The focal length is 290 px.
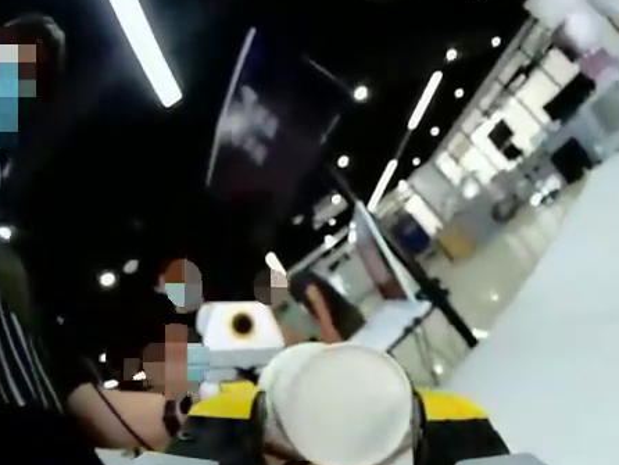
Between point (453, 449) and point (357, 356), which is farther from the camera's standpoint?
point (357, 356)

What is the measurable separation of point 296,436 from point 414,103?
4913 mm

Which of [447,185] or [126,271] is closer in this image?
[126,271]

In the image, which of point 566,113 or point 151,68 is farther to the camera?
point 566,113

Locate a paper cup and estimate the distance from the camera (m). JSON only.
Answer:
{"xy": [339, 408], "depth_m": 0.085}

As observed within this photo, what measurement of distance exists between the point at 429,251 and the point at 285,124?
5.006 meters

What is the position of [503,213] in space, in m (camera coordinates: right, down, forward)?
(3.369, -0.425, 4.377)

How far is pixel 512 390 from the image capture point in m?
0.298

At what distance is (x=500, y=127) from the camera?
3.627 meters

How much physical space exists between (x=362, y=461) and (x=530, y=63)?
20.120 feet

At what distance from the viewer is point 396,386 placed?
0.091 meters

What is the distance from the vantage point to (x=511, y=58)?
3.797m

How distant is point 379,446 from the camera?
7.8 centimetres

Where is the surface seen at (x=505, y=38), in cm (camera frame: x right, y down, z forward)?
(324.7, -355.2, 344.1)

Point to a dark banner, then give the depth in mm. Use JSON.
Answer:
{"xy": [258, 120], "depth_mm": 685}

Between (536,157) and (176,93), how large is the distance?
16.927 ft

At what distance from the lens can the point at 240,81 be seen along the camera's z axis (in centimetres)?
66.6

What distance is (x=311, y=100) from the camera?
21.84 inches

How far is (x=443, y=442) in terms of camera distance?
0.061 m
